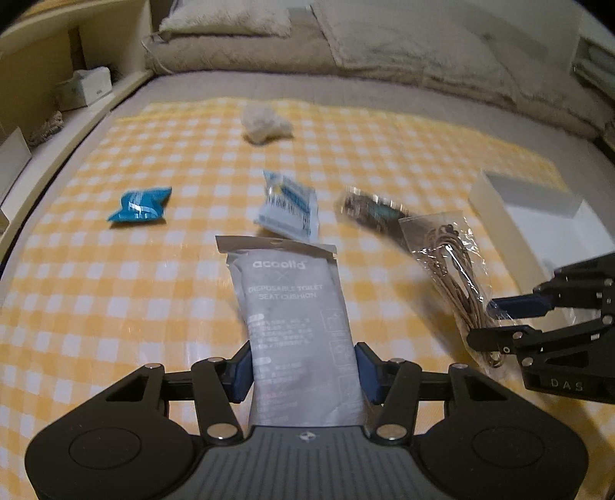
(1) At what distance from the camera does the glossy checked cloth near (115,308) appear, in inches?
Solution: 7.8 inches
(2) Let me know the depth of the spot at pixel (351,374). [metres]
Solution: 0.130 metres
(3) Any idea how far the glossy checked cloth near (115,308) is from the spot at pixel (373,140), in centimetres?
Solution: 42.8 centimetres
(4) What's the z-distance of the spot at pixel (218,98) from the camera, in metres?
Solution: 0.453 metres
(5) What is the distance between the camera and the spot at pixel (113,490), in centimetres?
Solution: 3.4 centimetres
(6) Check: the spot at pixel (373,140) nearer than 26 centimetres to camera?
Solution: No
